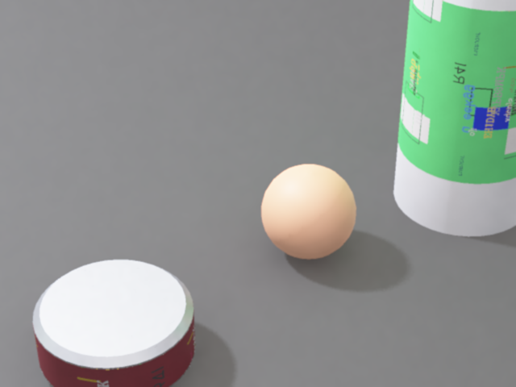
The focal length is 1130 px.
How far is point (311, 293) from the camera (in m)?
0.657
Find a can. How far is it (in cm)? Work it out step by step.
Pixel: (115, 326)
Edges: (33, 323), (193, 323)
Span in the image = 193 - 33 = 160 px
Physical span: about 8.4 cm
Distance = focal length * physical span / span in the image = 1130 * 8.4 / 160 = 59.3 cm
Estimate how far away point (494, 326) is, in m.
0.635
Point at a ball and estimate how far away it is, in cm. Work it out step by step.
Pixel: (309, 211)
Edges: (261, 211), (355, 211)
Span in the image = 355 - 261 = 94 px
Physical span: about 5.6 cm
Distance = focal length * physical span / span in the image = 1130 * 5.6 / 94 = 67.3 cm
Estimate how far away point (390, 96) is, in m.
0.840
